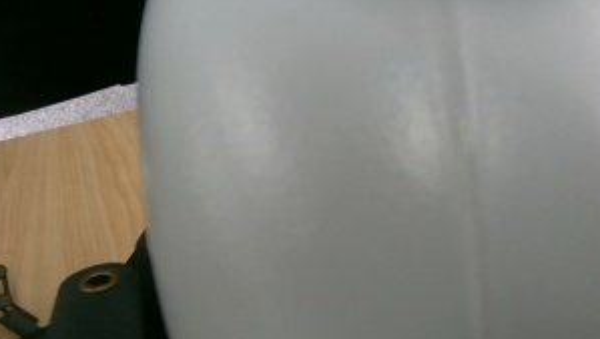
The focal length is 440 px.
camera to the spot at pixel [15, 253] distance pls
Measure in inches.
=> 15.8 inches
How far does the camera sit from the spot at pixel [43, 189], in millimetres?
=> 453 millimetres
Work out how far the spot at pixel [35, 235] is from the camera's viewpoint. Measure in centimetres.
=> 41.3 centimetres
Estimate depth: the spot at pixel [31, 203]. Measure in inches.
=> 17.3 inches
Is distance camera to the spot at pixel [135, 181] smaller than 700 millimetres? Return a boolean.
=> true
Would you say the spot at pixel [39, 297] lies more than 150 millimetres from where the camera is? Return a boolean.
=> true
